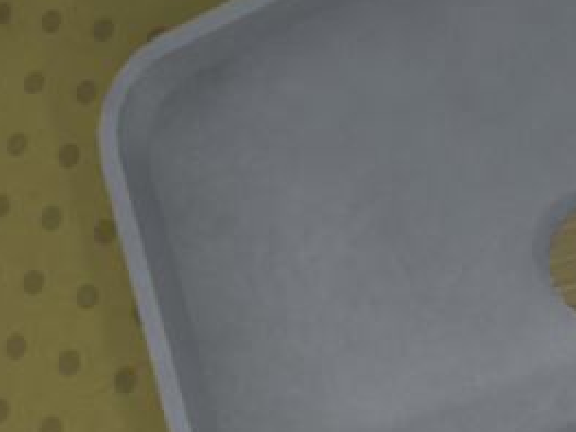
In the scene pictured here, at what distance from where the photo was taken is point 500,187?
18.2 cm

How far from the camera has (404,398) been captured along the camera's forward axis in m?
0.182

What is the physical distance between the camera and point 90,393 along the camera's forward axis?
8.33 inches

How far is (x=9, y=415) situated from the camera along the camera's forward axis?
0.218 meters

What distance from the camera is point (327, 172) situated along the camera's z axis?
7.73 inches

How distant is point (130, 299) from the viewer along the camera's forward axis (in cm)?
21.2

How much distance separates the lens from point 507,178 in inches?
7.16

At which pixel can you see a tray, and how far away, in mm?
(436, 185), 187 mm

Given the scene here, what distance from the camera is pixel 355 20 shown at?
200 millimetres
